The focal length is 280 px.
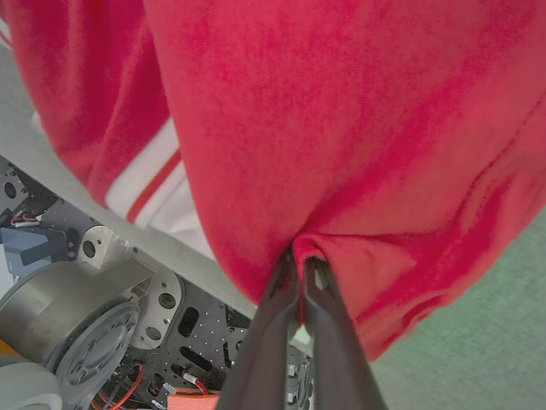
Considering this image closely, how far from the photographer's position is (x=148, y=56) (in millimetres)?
97

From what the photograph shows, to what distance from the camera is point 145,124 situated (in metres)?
0.106

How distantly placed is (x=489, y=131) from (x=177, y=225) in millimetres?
113

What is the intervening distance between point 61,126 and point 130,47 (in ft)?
0.148

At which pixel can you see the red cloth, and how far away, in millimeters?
[329,114], 83 millimeters

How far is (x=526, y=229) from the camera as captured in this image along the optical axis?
82 millimetres

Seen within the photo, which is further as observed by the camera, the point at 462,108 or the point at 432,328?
the point at 432,328

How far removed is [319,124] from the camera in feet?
0.276

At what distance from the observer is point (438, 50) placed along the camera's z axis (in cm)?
7.0

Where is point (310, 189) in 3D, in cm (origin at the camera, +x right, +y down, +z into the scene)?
(1.2, -0.5, 9.1)

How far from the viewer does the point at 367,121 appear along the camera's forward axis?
8.1 centimetres

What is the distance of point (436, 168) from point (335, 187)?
0.031 metres

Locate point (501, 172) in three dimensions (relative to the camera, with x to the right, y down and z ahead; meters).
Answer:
(0.067, -0.010, 0.076)

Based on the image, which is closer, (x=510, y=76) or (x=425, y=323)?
(x=510, y=76)

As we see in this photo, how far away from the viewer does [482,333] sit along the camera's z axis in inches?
3.93

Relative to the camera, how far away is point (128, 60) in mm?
99

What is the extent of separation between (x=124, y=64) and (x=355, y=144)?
85 millimetres
